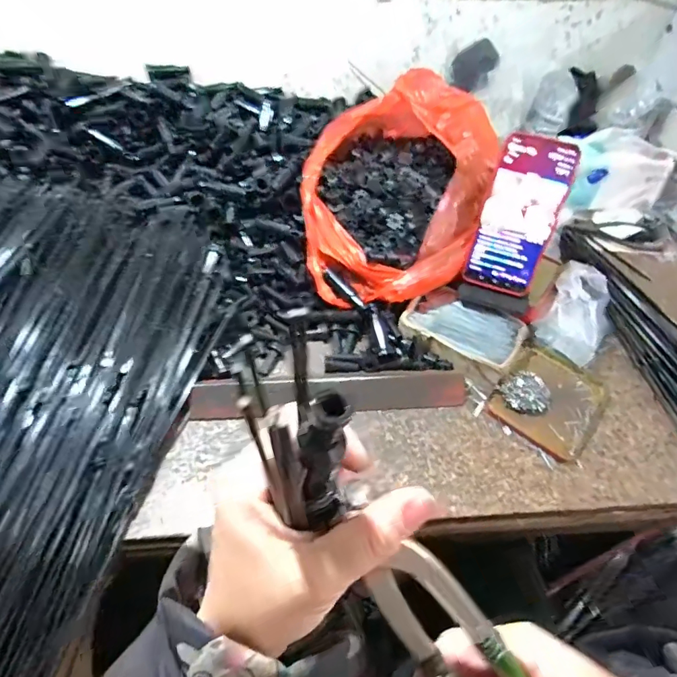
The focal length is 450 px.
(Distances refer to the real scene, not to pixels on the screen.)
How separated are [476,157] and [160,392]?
0.433 meters

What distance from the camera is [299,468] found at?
184mm

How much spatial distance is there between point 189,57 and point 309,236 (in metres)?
0.472

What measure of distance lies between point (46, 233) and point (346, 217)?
1.077ft

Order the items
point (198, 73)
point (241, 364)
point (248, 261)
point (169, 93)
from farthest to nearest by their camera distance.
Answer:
point (198, 73)
point (169, 93)
point (248, 261)
point (241, 364)

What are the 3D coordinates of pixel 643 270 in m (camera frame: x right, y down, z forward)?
(0.455, -0.101, 0.677)

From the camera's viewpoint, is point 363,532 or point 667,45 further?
point 667,45

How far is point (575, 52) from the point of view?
741 mm

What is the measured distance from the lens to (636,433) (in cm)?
49.0

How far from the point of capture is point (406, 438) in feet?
1.528

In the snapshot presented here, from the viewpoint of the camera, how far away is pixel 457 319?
0.529m

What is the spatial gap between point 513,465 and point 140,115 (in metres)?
0.681

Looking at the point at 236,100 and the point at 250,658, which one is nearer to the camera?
the point at 250,658

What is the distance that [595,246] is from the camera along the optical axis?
68.4cm

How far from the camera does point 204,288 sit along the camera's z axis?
51.3cm

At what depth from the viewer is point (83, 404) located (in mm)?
414

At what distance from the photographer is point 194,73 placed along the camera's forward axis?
2.572ft

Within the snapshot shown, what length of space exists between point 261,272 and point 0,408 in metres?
0.289

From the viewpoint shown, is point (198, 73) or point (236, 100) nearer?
point (236, 100)

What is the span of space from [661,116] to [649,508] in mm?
634

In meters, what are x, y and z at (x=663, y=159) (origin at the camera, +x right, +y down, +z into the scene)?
(0.472, -0.261, 0.659)

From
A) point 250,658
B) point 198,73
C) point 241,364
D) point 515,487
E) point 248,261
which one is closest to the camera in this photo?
point 250,658

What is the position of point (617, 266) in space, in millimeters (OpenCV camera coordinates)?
(411, -107, 668)
